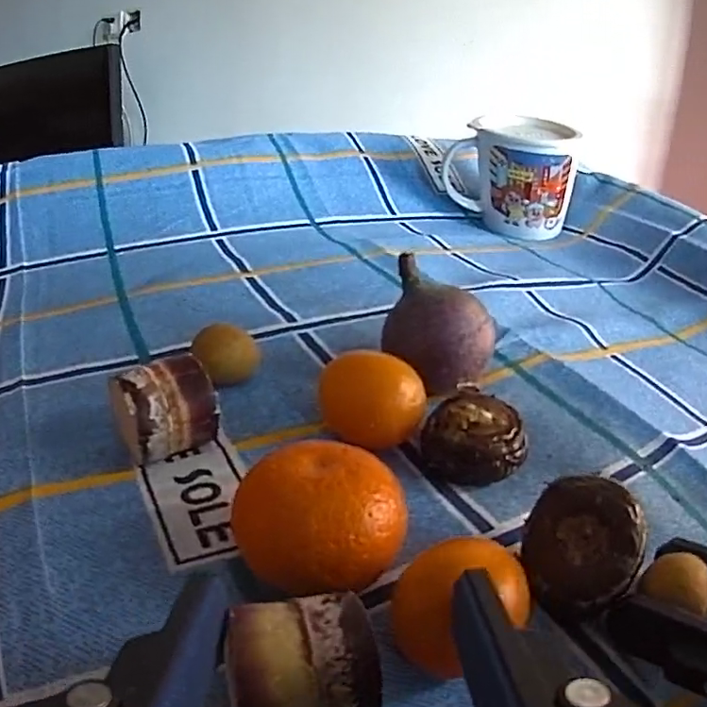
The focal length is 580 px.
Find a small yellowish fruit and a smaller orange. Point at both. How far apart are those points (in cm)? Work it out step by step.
Small yellowish fruit: at (227, 352), depth ≈ 23.2 cm
Smaller orange: at (373, 399), depth ≈ 19.9 cm
Difference across the image ≈ 6.2 cm
Depth difference = 23.2 - 19.9 = 3.3 cm
Total distance = √(difference across the image² + depth difference²) = √(6.2² + 3.3²) = 7.0 cm
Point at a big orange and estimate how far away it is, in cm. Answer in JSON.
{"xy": [321, 517], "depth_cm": 14.2}
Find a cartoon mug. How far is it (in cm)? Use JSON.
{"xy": [524, 190], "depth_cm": 42.5}
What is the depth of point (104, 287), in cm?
31.9
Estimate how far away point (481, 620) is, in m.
0.099
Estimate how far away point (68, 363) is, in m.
0.246
